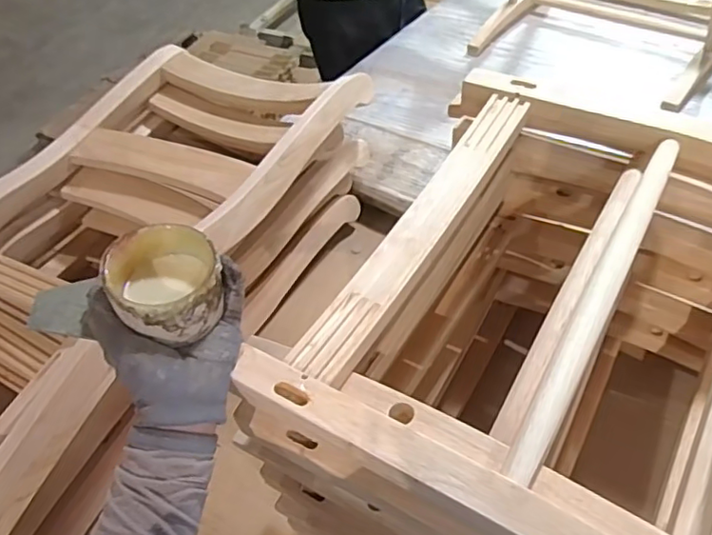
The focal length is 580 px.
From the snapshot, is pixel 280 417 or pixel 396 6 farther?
pixel 396 6

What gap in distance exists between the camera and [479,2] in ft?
5.208

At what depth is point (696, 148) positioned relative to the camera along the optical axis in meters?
0.578

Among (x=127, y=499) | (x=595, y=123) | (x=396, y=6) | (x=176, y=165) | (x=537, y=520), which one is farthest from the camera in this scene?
(x=396, y=6)

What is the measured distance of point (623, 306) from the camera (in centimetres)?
75.8

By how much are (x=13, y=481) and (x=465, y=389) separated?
53.9cm

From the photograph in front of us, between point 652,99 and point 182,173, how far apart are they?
2.967 ft

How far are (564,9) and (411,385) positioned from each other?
120.1cm

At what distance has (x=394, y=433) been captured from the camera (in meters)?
0.392

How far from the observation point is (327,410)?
1.332ft

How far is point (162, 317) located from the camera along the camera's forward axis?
0.409 metres

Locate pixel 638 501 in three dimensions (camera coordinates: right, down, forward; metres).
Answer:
(0.344, 0.285, 0.691)

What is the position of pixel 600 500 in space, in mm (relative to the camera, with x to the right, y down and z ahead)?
(163, 155, 378)

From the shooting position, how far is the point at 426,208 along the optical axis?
1.824ft

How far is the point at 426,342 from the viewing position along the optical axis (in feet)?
2.208

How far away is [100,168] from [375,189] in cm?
46.8

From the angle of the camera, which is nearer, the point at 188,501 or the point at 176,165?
the point at 188,501

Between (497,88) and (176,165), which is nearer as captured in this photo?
(497,88)

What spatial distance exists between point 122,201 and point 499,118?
0.685 meters

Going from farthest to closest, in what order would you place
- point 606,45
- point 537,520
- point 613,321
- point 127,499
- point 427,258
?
1. point 606,45
2. point 613,321
3. point 427,258
4. point 127,499
5. point 537,520

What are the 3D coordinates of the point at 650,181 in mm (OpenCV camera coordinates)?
(274, -79, 545)

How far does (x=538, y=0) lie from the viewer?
4.879 feet

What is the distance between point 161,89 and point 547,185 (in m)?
0.748
